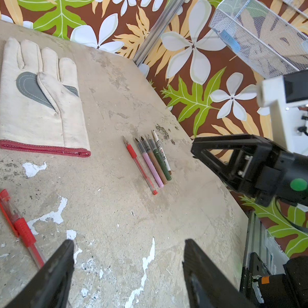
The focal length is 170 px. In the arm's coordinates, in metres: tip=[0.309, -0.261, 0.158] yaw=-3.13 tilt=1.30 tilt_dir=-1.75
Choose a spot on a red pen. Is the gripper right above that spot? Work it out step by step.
Red pen: pixel (18, 225)
Going straight down, the gripper lands at: (49, 292)
Gap right in the image ≈ -0.050 m
Gap up in the image ≈ 0.049 m
Image right, in the arm's axes = (cos(yaw), sin(yaw)) = (cos(-3.13), sin(-3.13)) = (-1.000, -0.012)
Image up, in the arm's axes = (-sin(yaw), cos(yaw)) = (0.012, -1.000)
Move = gap right × image right + gap up × image up = -0.050 × (-1.000, -0.012) + 0.049 × (0.012, -1.000) = (0.051, -0.048) m
Target = tip + move = (0.309, -0.261) + (0.051, -0.048) = (0.360, -0.309) m
Length of the move = √(0.051² + (-0.048)²) = 0.070 m
Lined up (within 0.02 m)? 0.070 ≥ 0.02, so no
